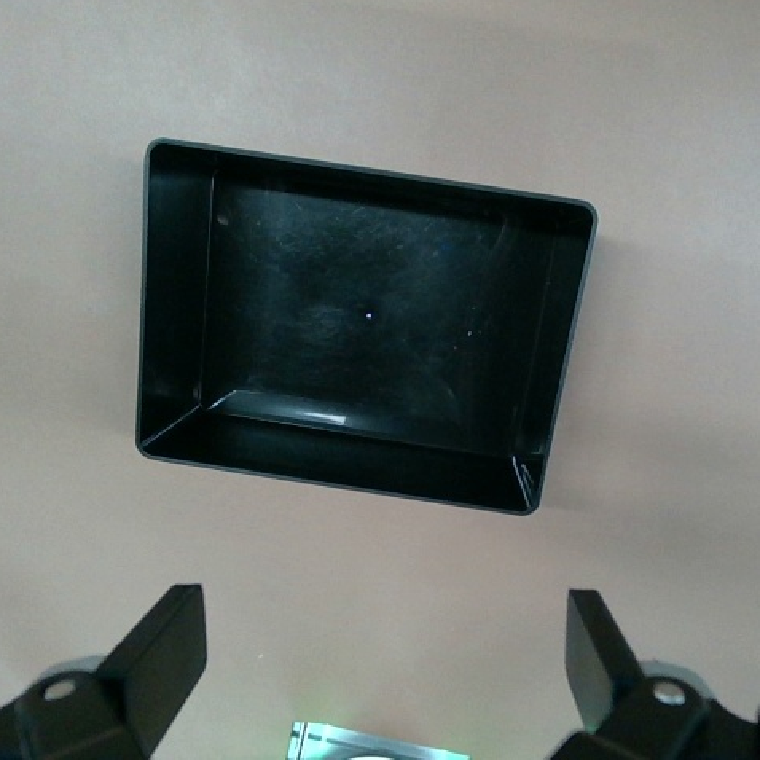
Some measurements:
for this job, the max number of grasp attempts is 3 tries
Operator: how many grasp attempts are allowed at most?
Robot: 3 tries
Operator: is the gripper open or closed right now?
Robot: open, fingers wide apart
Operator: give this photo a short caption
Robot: an open black bin on a plain beige surface, seen from above by a gripper camera.
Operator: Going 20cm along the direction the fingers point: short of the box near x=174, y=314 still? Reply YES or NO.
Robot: YES.
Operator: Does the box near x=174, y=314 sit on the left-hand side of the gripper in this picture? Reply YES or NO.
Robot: YES.
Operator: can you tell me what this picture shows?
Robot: a view from above of a black, open-topped rectangular bin on a plain pale surface, with two dark gripper fingers at the bottom corners.
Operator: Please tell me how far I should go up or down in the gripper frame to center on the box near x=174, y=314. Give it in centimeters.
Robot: up: 7
